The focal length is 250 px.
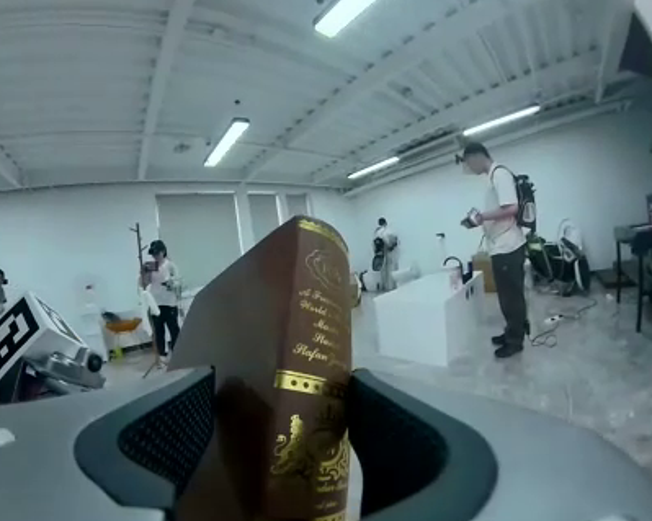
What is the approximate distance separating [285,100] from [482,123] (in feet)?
9.362

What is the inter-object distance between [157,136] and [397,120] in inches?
132.60

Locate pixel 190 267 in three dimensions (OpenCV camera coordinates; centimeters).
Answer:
(-228.2, 12.6, 377.2)

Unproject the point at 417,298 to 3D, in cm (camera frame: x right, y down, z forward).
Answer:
(85.4, 34.9, 226.8)

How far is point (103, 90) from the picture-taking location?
4.485 ft

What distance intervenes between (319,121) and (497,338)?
10.043 feet

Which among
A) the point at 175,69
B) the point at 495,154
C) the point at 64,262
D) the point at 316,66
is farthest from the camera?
the point at 495,154

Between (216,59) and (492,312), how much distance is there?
410.3 cm

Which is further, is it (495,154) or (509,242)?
(495,154)

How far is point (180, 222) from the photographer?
3.716 meters

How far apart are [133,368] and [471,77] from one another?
5.571 metres

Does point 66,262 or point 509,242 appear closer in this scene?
point 509,242

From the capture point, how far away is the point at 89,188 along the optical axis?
257.1 cm

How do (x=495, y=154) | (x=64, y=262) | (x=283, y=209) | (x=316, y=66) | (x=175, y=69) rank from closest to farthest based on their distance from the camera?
(x=175, y=69) → (x=316, y=66) → (x=64, y=262) → (x=495, y=154) → (x=283, y=209)

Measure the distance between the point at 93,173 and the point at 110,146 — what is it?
75.6cm

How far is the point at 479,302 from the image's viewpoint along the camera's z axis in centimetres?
271.8

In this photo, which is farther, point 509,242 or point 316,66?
point 316,66

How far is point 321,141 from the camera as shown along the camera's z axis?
12.346 ft

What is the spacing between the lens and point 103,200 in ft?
8.990

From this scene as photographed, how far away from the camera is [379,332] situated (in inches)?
95.98

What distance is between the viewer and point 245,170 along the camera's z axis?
4237 millimetres

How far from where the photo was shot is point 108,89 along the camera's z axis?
1.377m

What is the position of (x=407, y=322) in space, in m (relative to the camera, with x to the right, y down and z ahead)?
(0.745, 0.560, 2.200)
